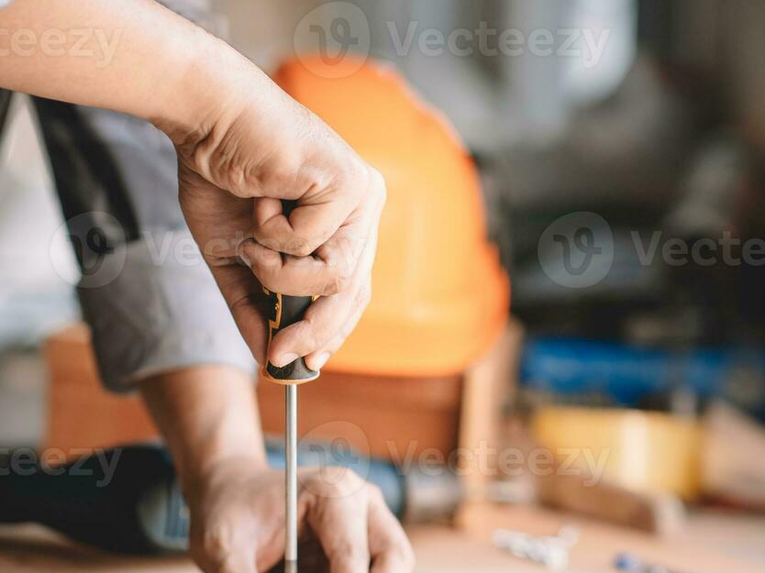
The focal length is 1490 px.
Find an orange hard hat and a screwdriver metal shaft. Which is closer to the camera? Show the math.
Orange hard hat: at (415, 225), depth ≈ 110.8 cm
Screwdriver metal shaft: at (292, 498), depth ≈ 70.7 cm
Compare the depths: 70.7 < 110.8
Closer to the camera: screwdriver metal shaft
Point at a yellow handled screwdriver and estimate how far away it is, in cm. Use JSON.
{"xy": [288, 380], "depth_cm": 67.6}
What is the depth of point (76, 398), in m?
1.247
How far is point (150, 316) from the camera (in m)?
0.826
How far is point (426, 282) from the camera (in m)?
1.111
